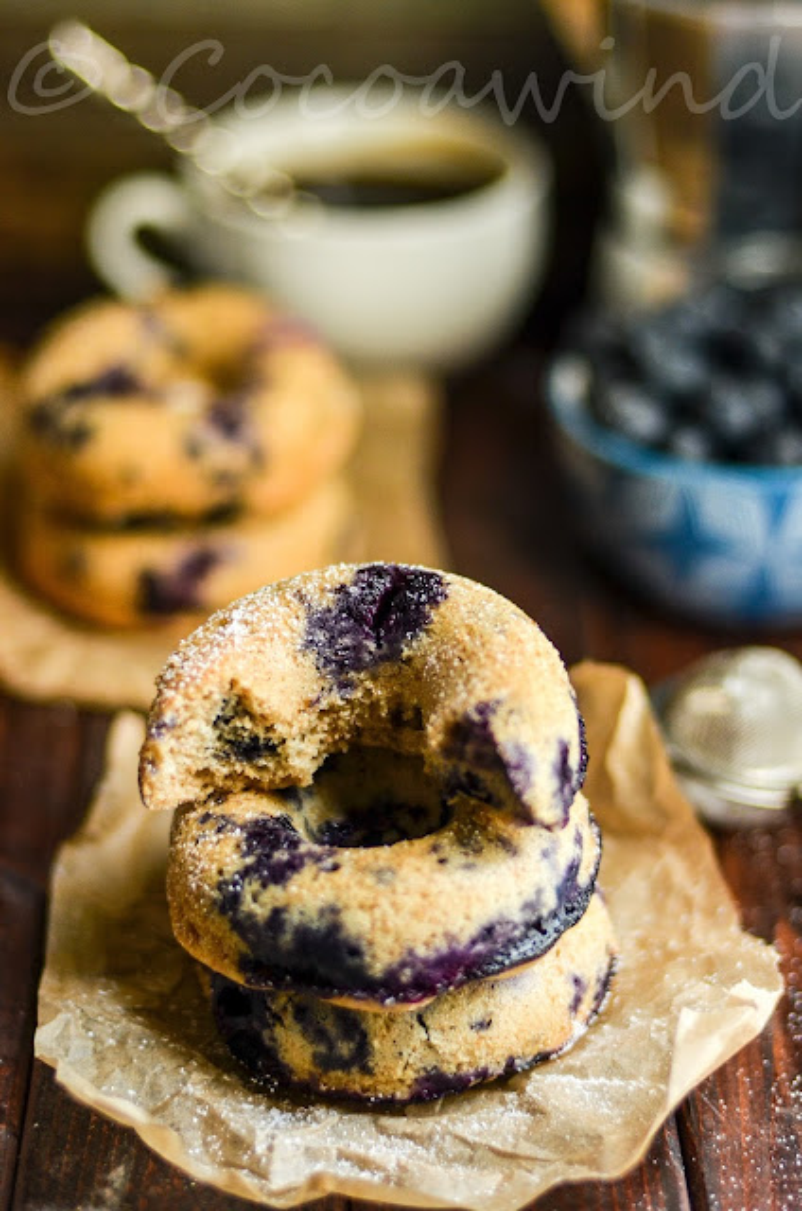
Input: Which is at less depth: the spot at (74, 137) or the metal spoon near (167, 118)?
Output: the metal spoon near (167, 118)
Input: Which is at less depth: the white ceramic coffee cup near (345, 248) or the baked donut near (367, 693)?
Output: the baked donut
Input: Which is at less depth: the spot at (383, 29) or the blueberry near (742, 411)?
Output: the blueberry near (742, 411)
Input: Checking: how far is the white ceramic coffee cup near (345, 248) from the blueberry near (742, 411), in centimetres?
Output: 11.9 centimetres
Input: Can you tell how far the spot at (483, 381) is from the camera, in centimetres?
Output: 58.1 centimetres
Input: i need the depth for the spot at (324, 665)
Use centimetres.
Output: 37.4 centimetres
